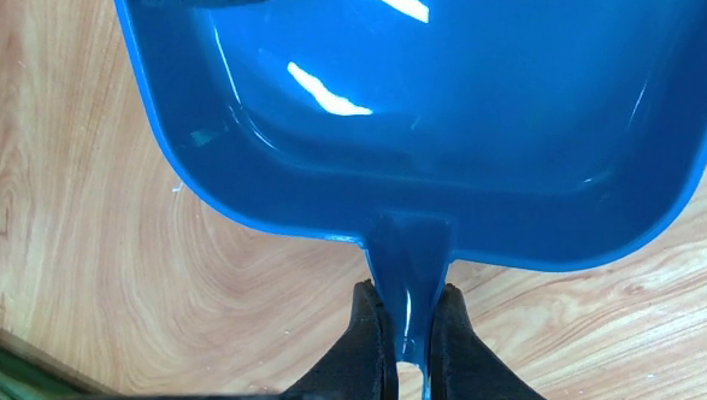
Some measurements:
Question: In this photo, does the spot at pixel (425, 169) lie less than 20 cm from the point the shot was taken from? Write 1 for yes and 0 for no.
Answer: 1

Question: Say how far the spot at pixel (493, 219) is from the spot at pixel (51, 59). Use cm. No need to be exact.
Answer: approx. 14 cm

Question: What's the camera depth reading for the spot at pixel (594, 123) (cm)? No need to be exact.
Answer: approx. 12 cm

Question: What's the depth of the spot at pixel (496, 325) in this frame (cm)? No need to be exact.
Answer: approx. 17 cm

Question: What's the range from the camera to the spot at pixel (51, 59) (cm)? No need to be exact.
Answer: approx. 17 cm

Question: 10 cm: is the spot at pixel (251, 287) farther than that from the camera? Write 1 for yes and 0 for no.
Answer: 1

